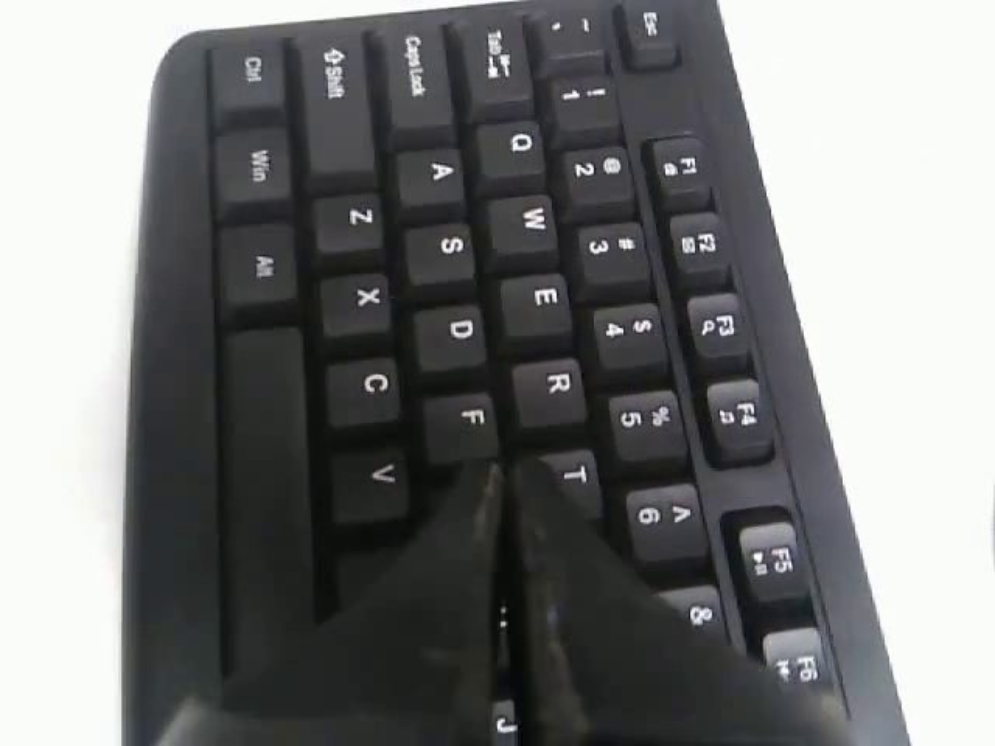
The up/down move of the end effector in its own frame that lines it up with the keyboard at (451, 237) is 3.6 centimetres up.
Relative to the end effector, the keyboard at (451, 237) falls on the left.
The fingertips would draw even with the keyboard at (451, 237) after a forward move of 6.5 centimetres.
